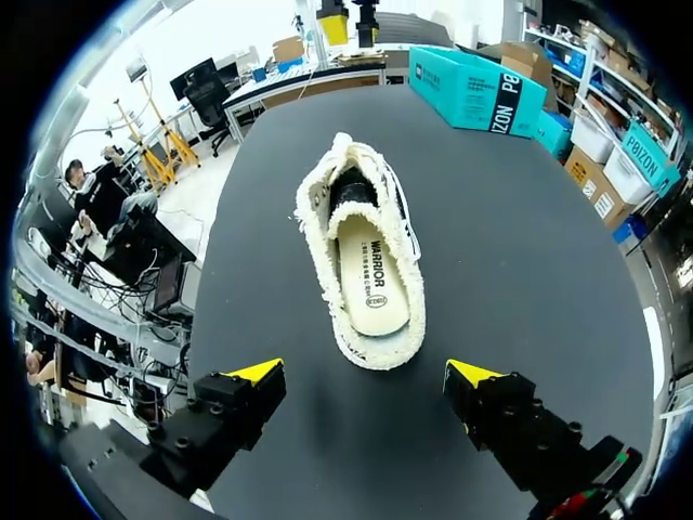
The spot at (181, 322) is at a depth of 86.1 cm.
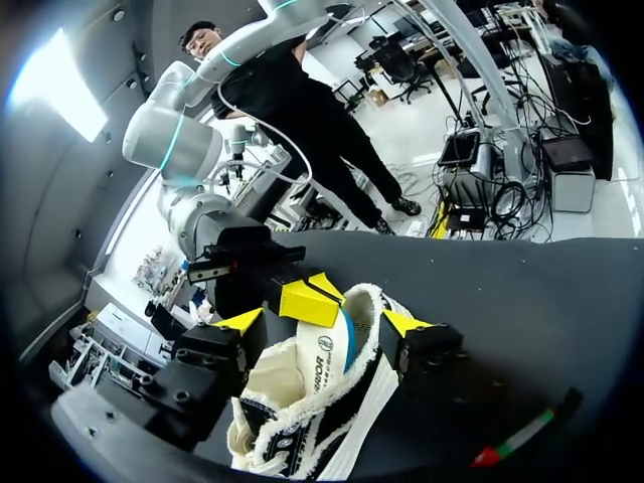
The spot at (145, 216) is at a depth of 332.3 cm.
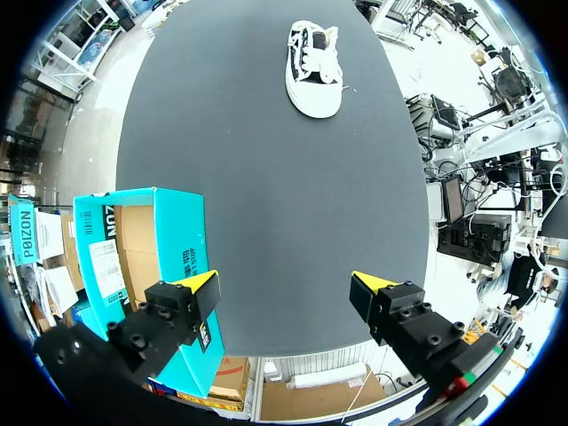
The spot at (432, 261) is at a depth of 115.8 cm.
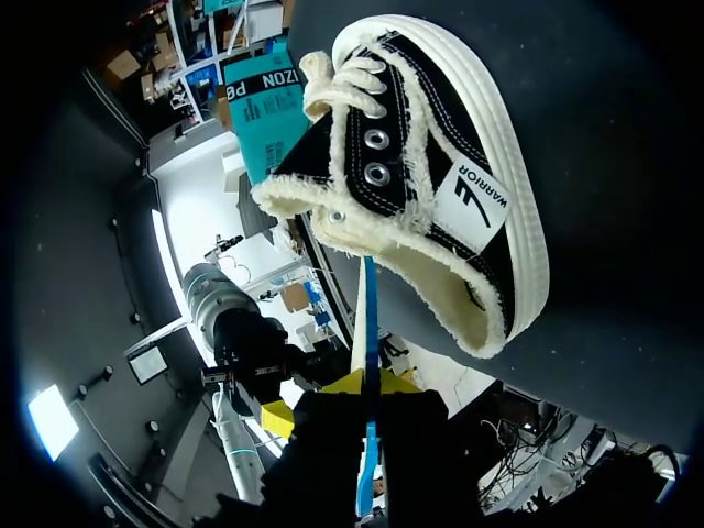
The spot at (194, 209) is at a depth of 249.9 cm.
